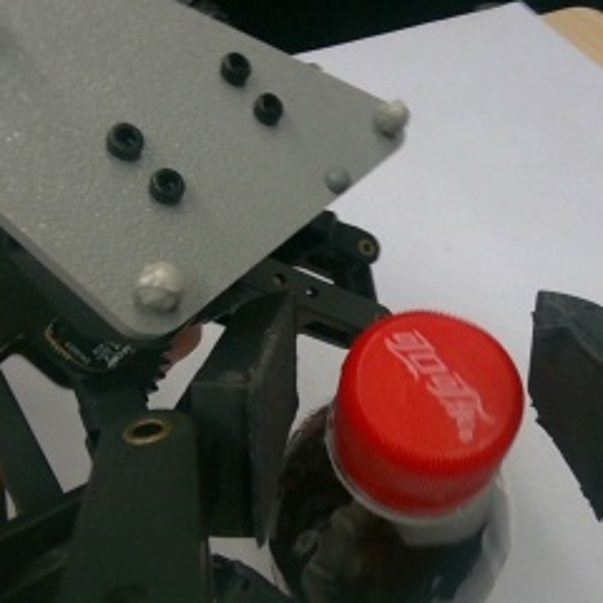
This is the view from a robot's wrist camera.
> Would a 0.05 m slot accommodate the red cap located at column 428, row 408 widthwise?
Yes.
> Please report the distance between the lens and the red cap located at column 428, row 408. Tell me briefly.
0.077 m from the camera.
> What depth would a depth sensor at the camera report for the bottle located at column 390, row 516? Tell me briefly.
Roughly 0.082 m.
